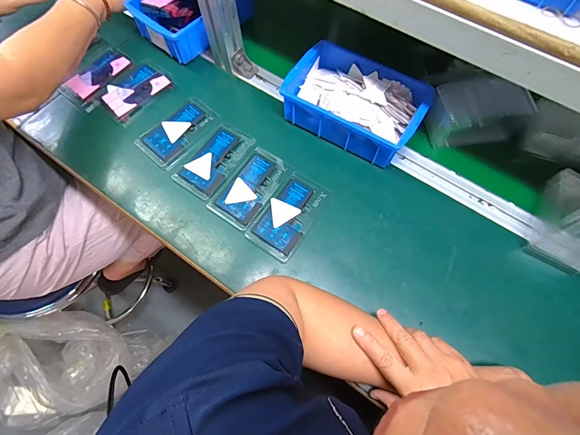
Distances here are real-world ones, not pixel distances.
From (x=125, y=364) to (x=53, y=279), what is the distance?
392mm

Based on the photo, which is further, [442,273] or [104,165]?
[104,165]

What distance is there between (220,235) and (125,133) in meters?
0.246

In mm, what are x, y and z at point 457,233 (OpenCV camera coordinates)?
(233, 22, 467)

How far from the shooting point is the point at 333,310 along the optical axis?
0.376m

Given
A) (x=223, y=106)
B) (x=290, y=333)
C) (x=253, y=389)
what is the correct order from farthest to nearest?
1. (x=223, y=106)
2. (x=290, y=333)
3. (x=253, y=389)

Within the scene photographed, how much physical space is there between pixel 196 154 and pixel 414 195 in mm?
338

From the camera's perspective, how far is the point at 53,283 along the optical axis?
648 millimetres

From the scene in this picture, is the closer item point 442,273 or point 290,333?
point 290,333

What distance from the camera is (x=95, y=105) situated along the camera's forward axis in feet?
1.848

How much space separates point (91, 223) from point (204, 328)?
523 millimetres

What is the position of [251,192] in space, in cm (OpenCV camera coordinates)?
(-5.6, -3.7, 49.4)

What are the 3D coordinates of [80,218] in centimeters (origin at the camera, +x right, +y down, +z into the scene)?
(-39.5, 0.3, 63.3)

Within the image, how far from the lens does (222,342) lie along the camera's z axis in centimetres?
20.9

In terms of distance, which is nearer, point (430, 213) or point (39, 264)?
point (430, 213)

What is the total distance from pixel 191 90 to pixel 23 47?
225mm

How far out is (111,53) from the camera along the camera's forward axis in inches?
23.68

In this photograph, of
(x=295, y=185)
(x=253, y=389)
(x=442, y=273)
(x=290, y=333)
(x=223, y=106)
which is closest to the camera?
(x=253, y=389)

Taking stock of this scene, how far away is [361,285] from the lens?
449mm

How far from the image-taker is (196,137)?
534mm

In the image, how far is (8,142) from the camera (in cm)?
53.4

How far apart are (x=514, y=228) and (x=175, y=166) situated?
50.3 centimetres

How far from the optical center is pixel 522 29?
31.3cm
